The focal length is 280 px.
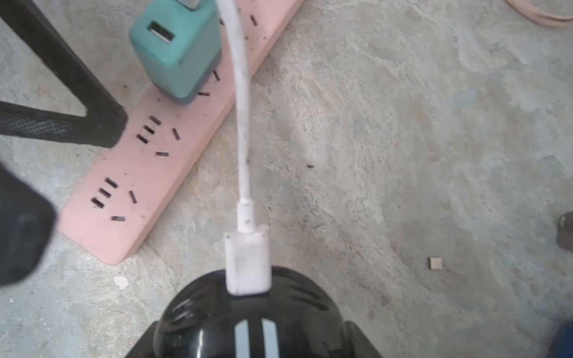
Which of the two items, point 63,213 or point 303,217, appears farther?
point 303,217

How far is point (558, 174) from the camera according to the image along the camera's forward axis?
24.5cm

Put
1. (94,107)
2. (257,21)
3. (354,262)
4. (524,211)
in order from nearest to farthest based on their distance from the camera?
(94,107) < (257,21) < (354,262) < (524,211)

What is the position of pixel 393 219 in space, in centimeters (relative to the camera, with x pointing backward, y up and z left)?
(-21.3, -2.7, -7.4)

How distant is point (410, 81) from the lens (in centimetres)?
23.0

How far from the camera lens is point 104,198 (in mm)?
149

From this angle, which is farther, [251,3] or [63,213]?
[251,3]

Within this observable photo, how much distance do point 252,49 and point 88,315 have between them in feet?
0.62

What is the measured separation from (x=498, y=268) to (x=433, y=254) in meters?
0.05

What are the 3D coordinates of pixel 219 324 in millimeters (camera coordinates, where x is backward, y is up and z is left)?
(-66, -32, 16)

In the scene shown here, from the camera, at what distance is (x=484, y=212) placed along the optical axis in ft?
0.75

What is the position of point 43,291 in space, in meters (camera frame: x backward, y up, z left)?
(-0.160, -0.066, 0.154)

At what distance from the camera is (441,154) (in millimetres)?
227

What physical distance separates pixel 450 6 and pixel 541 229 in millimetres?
175

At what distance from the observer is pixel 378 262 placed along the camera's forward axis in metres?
0.21

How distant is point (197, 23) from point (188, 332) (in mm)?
121

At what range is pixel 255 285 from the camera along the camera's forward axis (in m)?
0.08

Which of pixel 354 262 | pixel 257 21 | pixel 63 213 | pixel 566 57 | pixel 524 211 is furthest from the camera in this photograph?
pixel 566 57

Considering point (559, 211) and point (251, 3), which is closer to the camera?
point (251, 3)

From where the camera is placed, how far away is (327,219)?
20.3cm

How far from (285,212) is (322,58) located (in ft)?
0.37

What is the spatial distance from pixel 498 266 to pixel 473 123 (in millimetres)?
100

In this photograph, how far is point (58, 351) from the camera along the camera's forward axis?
0.16m
